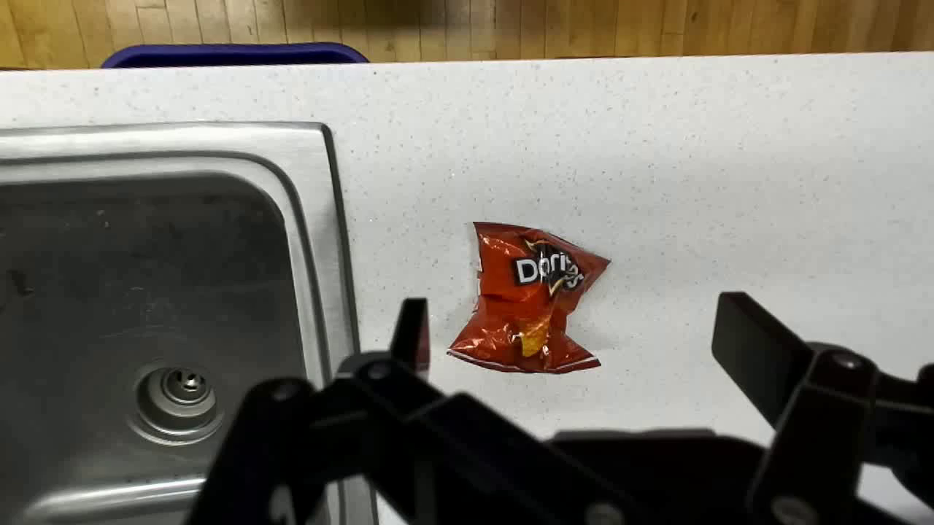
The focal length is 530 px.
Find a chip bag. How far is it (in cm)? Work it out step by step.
Position in the image: (540, 272)
Edge pixels: (521, 371), (549, 234)
Size in pixels = sqrt((549 - 521)**2 + (371 - 234)**2) = 140 px
Actual size ~ 11.6 cm
Distance from the camera = focal length * actual size / size in pixels = 530 * 11.6 / 140 = 43.9 cm
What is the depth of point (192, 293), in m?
0.577
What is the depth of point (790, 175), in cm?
49.7
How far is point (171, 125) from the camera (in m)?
0.400
